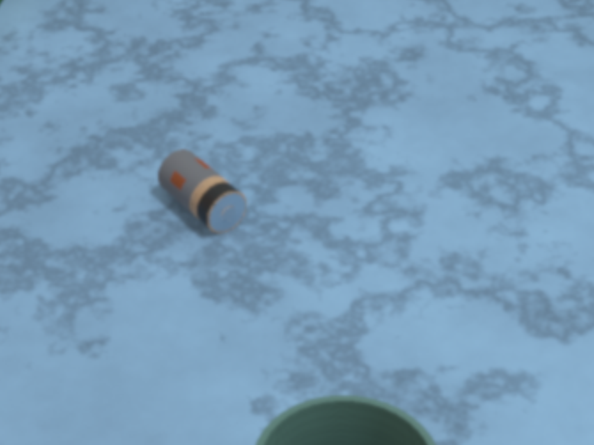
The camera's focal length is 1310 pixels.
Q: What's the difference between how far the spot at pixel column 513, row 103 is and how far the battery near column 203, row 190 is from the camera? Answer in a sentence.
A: The depth of the spot at pixel column 513, row 103 exceeds that of the battery near column 203, row 190 by 4.4 inches.
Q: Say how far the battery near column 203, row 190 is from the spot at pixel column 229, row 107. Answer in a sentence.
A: The battery near column 203, row 190 and the spot at pixel column 229, row 107 sit about 4.8 inches from each other.
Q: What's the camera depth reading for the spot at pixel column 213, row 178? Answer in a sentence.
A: The camera's distance to the spot at pixel column 213, row 178 comes out to 27.9 inches.
